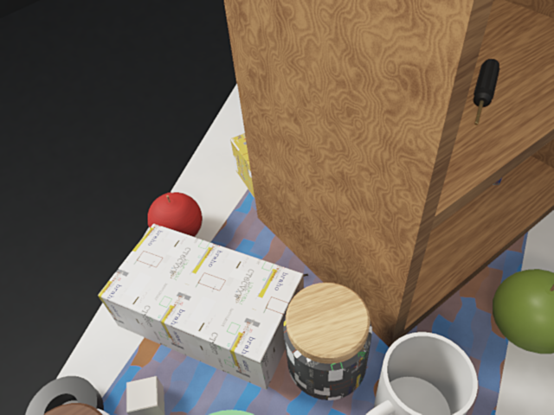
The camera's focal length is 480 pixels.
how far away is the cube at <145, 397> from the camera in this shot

17.5 in

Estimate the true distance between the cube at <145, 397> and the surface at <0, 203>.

66.9 in

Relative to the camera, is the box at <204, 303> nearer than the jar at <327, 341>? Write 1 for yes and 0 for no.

0

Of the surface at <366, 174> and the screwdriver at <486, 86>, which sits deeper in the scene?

The screwdriver at <486, 86>

